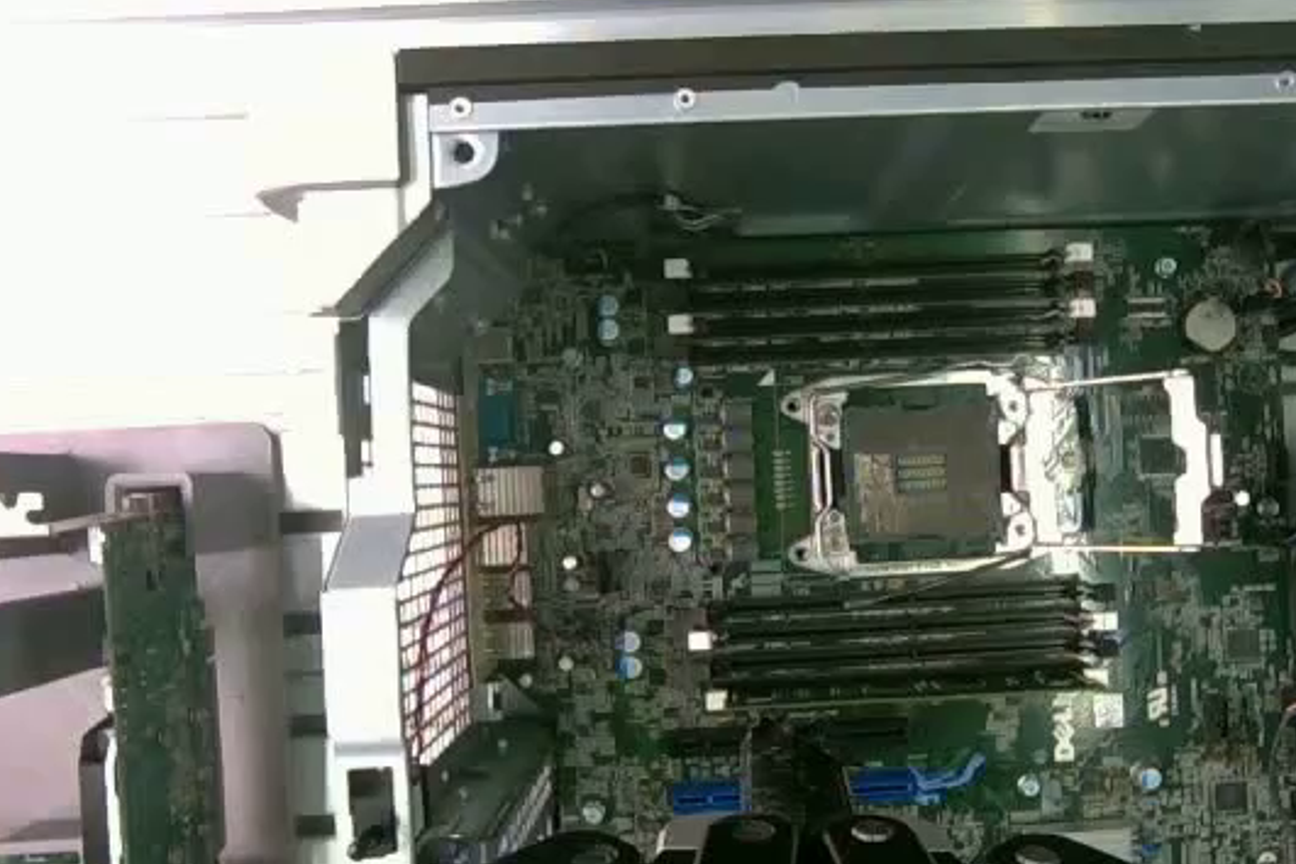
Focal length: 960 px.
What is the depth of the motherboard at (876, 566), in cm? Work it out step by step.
Actual span ~ 30.2 cm
Edges: (477, 566), (1282, 566)
Span in the image = 1282 - 477 = 805 px
Distance from the camera = focal length * actual span / span in the image = 960 * 30.2 / 805 = 36.0 cm
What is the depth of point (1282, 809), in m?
0.364
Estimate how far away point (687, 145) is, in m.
0.235
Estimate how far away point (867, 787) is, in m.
0.356
